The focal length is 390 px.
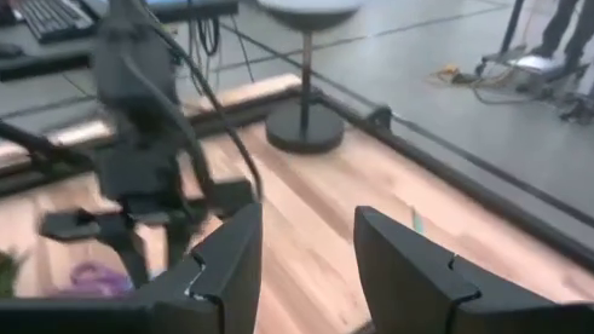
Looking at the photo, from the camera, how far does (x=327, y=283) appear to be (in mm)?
492

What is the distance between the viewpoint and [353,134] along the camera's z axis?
2.585ft

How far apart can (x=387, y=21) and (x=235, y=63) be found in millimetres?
1869

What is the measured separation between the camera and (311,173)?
26.66 inches

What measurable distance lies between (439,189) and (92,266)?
0.528 m

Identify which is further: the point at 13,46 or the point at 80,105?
the point at 80,105

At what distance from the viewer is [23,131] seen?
0.566m

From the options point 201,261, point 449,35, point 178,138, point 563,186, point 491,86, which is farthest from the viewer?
point 449,35

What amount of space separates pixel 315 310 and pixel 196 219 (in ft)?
0.661

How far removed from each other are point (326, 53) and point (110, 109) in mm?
3559

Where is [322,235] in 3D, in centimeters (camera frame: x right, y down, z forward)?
(3.4, 9.6, 56.0)

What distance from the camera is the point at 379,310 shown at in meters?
0.090

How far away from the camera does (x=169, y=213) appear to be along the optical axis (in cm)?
33.3

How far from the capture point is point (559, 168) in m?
2.268

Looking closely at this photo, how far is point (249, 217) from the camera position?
9.5 centimetres

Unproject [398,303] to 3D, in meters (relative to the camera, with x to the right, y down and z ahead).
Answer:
(0.020, 0.027, 0.080)

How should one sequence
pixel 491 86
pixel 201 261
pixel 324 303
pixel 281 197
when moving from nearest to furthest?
pixel 201 261 → pixel 324 303 → pixel 281 197 → pixel 491 86

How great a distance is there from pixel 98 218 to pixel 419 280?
0.326 meters

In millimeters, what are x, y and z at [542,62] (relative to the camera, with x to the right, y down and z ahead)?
(1894, -812, 3106)

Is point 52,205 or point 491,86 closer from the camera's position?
point 52,205

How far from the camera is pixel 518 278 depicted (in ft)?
1.681

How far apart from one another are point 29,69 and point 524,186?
2.243 m
